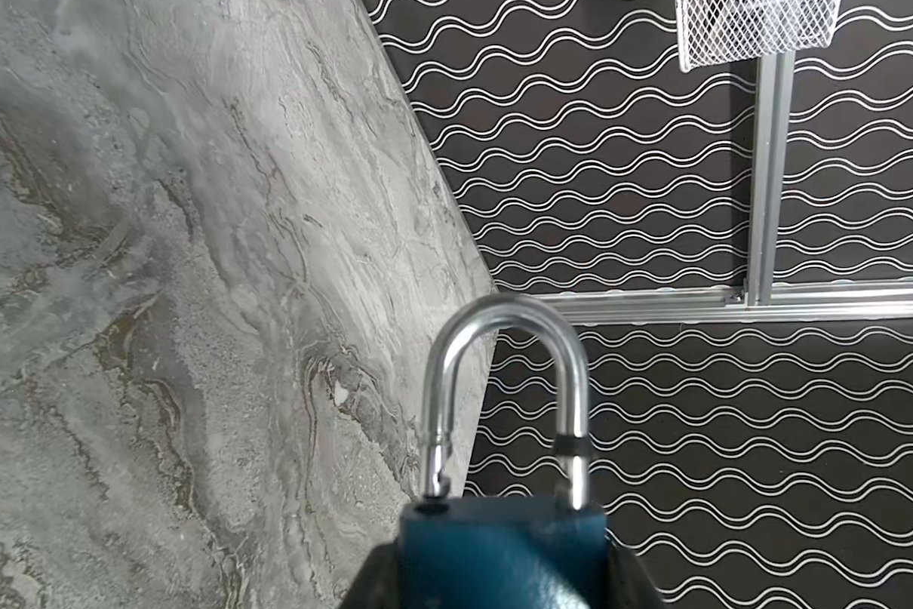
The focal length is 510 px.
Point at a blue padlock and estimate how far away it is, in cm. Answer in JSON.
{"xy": [501, 562], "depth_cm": 8.4}
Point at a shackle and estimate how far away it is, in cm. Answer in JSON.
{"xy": [501, 311], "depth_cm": 9.5}
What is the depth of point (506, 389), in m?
0.831
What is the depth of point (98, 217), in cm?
27.8
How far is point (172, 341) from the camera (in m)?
0.315
